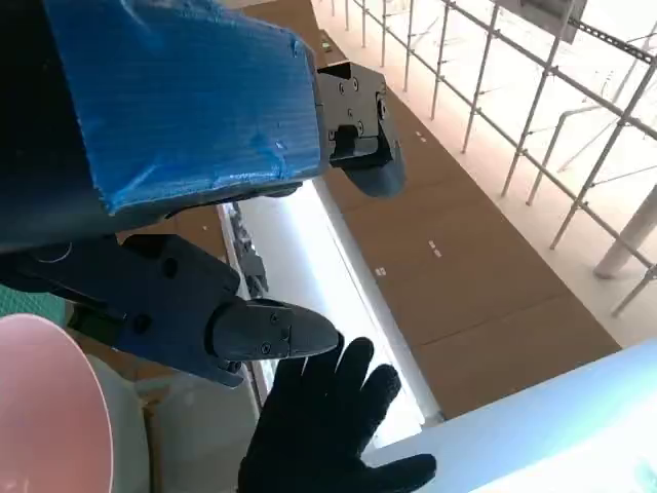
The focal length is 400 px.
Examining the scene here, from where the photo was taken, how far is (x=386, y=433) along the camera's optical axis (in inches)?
69.12

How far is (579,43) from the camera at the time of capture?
2.481m

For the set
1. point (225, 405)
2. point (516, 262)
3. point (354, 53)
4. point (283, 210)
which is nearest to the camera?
point (225, 405)

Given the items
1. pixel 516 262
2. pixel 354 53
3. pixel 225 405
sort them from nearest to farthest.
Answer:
1. pixel 225 405
2. pixel 516 262
3. pixel 354 53

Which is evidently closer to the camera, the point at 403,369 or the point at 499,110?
the point at 403,369

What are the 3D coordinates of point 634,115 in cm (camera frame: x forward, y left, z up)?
(220.6, -170.2, 73.9)

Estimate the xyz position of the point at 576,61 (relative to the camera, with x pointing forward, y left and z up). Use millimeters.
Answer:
(2544, -1590, 1199)

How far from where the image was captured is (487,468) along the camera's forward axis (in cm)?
92.6

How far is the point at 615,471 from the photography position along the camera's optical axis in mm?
1031

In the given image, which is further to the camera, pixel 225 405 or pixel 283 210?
pixel 283 210

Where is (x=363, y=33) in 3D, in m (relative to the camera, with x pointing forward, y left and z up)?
(4.370, -0.399, 2.354)

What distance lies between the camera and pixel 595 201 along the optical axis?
2.517m

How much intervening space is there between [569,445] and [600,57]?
242.7 cm

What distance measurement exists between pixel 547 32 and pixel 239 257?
230.1cm

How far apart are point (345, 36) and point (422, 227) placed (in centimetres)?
322.2

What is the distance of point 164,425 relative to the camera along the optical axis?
1478 millimetres

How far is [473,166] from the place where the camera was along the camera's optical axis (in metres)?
3.213

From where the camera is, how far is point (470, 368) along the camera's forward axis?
1.793 m

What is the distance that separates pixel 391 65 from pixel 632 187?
2.562 meters

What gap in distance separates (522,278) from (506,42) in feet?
5.899

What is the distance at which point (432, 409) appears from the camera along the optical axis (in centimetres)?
175.9

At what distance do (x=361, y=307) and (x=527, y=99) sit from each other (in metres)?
1.959

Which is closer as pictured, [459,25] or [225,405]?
[225,405]
